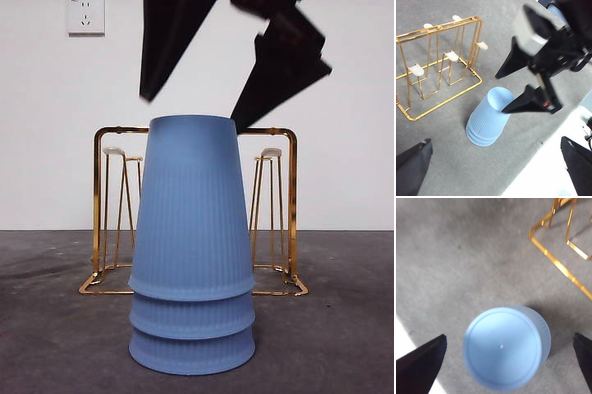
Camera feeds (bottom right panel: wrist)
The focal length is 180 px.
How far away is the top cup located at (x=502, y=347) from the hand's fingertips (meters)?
The top cup located at (x=502, y=347) is 0.02m away.
